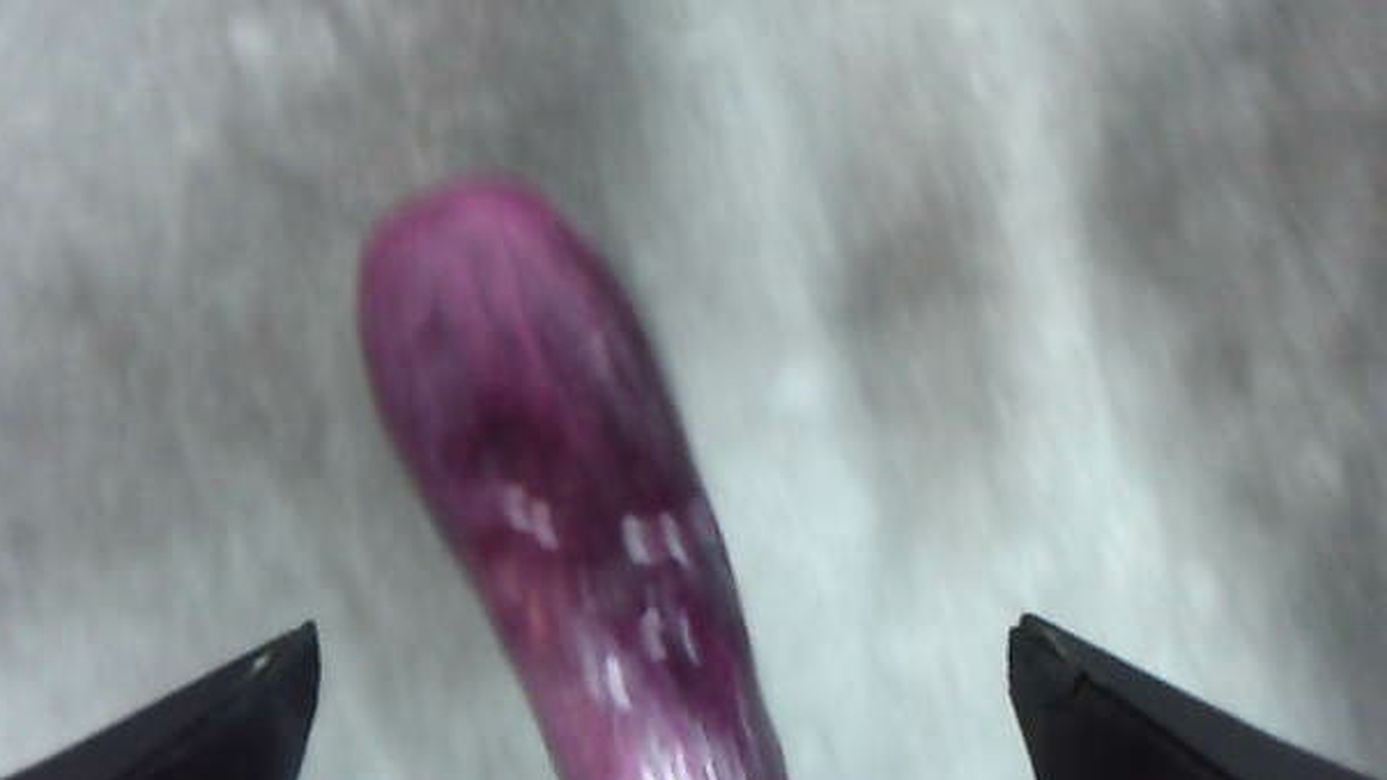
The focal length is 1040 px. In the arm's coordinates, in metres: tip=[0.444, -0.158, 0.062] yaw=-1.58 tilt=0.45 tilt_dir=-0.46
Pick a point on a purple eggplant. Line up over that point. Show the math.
Purple eggplant: pixel (525, 406)
Spot straight below the gripper: (654, 644)
Gap right in the picture ~ -0.017 m
Gap up in the picture ~ 0.032 m
Picture right, in the arm's axes = (cos(yaw), sin(yaw)) = (cos(-1.58), sin(-1.58)) = (-0.009, -1.000)
Picture up, in the arm's axes = (-sin(yaw), cos(yaw)) = (1.000, -0.009)
Move = gap right * picture right + gap up * picture up = -0.017 * (-0.009, -1.000) + 0.032 * (1.000, -0.009) = (0.032, 0.017) m
Goal = tip + move = (0.444, -0.158) + (0.032, 0.017) = (0.476, -0.141) m
Length of the move = sqrt(0.032**2 + 0.017**2) = 0.036 m
Already lined up (within 0.02 m)? 0.036 >= 0.02, so no
